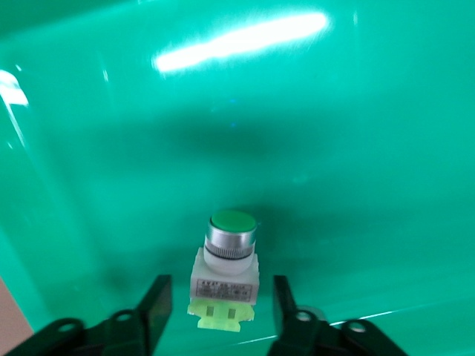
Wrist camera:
The camera sees the green button near (231, 261) at a depth of 14.5 centimetres.
For the fingers to point right at the green button near (231, 261), the wrist-cam view says move up.
I need to move sideways to line up with the green button near (231, 261), and the move is 0.6 centimetres to the right.
